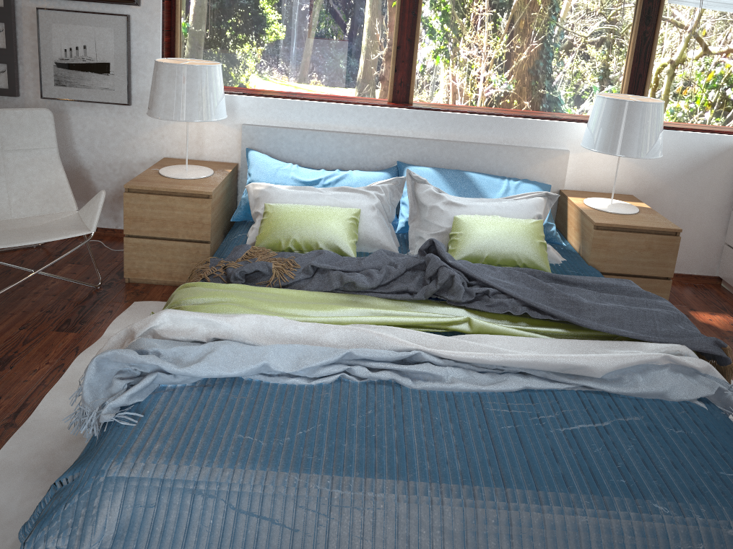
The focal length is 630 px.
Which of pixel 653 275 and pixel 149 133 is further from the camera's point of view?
pixel 149 133

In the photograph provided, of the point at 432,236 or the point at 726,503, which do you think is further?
the point at 432,236

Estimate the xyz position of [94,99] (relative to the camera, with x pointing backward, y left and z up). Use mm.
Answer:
(-3434, 1536, 978)

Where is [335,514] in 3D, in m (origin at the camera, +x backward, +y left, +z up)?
(-1.59, 0.07, -0.55)

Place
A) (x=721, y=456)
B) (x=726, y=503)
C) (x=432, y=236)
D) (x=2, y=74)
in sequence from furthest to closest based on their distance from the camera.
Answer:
(x=2, y=74), (x=432, y=236), (x=721, y=456), (x=726, y=503)

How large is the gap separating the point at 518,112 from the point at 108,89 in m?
2.36

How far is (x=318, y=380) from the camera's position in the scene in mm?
2003

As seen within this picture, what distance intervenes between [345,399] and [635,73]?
8.87ft

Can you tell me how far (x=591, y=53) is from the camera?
3.47 metres

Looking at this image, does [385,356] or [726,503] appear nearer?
[726,503]

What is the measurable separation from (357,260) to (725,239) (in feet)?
8.09

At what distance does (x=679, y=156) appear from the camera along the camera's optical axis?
356 centimetres

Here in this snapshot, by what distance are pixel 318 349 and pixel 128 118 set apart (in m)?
2.18

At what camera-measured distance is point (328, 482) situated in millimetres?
1641

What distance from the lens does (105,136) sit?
3550 millimetres

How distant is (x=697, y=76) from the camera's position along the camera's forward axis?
351 cm

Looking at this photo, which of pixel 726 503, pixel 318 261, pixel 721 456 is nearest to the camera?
pixel 726 503

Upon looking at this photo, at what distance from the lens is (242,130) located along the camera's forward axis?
11.4 ft

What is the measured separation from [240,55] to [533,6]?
1.70 meters

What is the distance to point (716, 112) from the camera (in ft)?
11.8

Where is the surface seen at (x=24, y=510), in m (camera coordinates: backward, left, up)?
(-1.84, 0.92, -0.63)

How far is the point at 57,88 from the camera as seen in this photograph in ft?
11.2

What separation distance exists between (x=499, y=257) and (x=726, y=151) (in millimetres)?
1722
